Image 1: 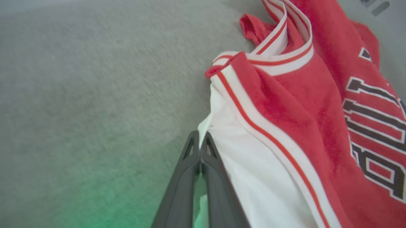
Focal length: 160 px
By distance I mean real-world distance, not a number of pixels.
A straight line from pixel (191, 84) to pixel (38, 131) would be 127mm long.
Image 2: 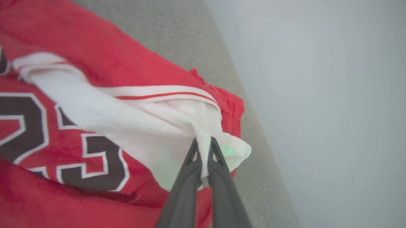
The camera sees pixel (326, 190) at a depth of 313mm.
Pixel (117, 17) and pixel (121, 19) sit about 6mm from each other.
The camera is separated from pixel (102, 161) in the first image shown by 111mm.
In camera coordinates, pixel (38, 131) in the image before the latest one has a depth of 111mm.
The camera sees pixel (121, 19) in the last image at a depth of 197mm.
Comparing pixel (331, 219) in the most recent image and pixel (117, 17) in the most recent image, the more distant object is pixel (331, 219) in the most recent image.
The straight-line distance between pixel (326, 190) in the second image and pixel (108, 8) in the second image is 489mm.
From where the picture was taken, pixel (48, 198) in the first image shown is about 95mm away.
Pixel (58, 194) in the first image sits 98mm from the camera.
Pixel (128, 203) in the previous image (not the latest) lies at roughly 104mm from the camera.
